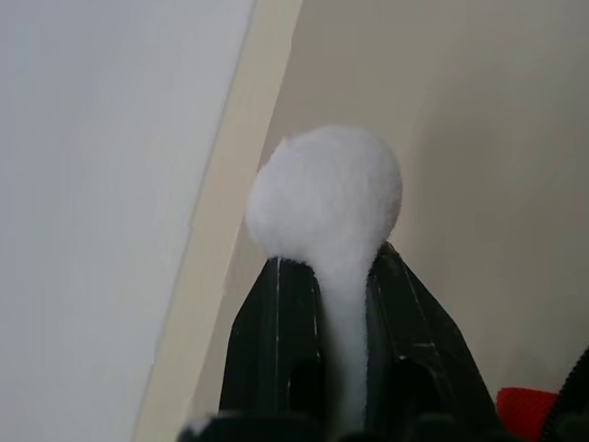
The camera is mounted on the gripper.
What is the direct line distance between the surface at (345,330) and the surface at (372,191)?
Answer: 25 mm
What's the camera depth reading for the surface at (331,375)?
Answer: 69 mm
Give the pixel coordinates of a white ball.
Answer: (322,193)
